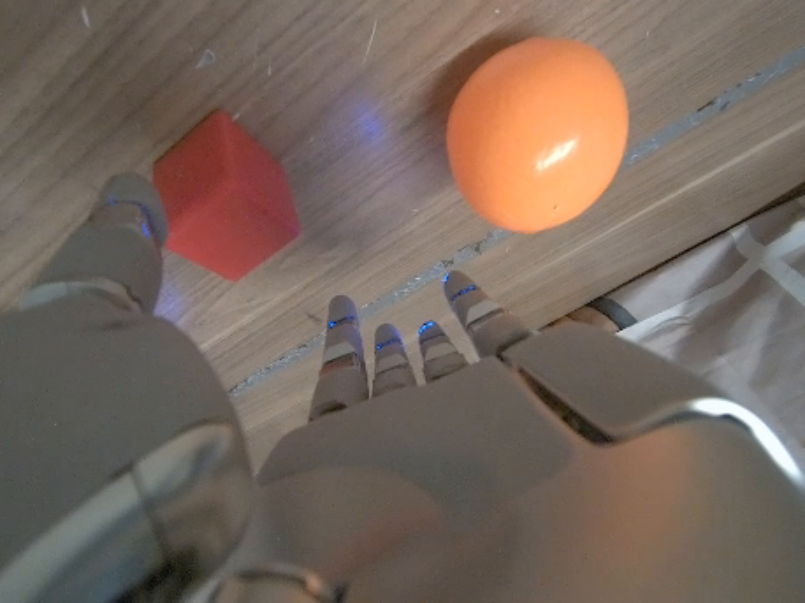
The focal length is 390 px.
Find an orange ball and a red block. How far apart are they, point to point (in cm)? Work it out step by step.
Orange ball: pixel (538, 109), depth ≈ 14.2 cm
Red block: pixel (222, 187), depth ≈ 13.8 cm
Gap in the image plane ≈ 11.6 cm
Depth gap = 14.2 - 13.8 = 0.4 cm
Straight-line distance = sqrt(gap in the image plane^2 + depth gap^2) = sqrt(11.6^2 + 0.4^2) = 11.6 cm
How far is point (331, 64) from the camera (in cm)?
15.7
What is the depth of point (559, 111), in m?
0.141
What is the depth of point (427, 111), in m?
0.189
